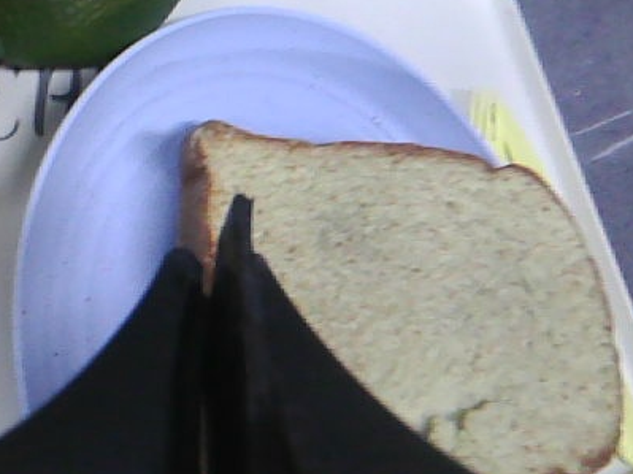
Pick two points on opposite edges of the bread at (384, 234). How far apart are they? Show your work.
Real span ≈ 14.5 cm
Edges: (250, 134), (619, 411)
Span in pixels = √((619 - 250)² + (411 - 134)²) = 461 px
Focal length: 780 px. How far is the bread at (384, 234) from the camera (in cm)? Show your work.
Distance = focal length × real span / span in pixels = 780 × 14.5 / 461 = 24.5 cm
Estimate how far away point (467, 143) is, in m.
0.324
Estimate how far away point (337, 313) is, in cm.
22.7
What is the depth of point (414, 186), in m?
0.256
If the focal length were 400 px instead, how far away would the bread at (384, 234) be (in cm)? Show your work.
Distance = focal length × real span / span in pixels = 400 × 14.5 / 461 = 12.6 cm
